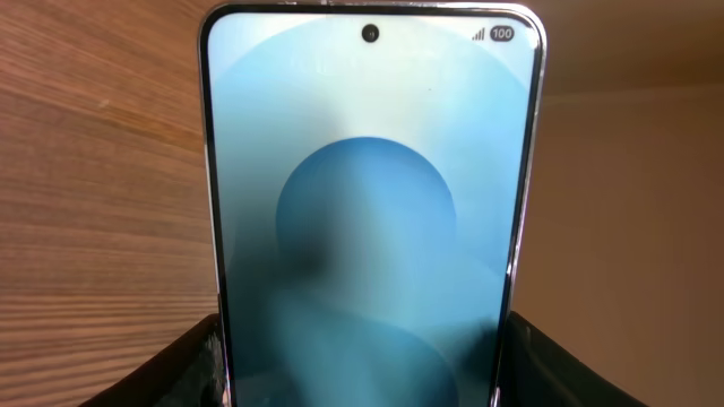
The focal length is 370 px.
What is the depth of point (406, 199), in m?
0.08
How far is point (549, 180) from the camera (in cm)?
84.8
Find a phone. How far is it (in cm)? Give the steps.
Location: (370, 97)
Opposite edges: (210, 204), (524, 204)
Apparent size = 524 - 210 = 314 px
Physical size ≈ 7.0 cm
Depth = focal length × physical size / apparent size = 370 × 7.0 / 314 = 8.2 cm
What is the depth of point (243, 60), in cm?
7.4
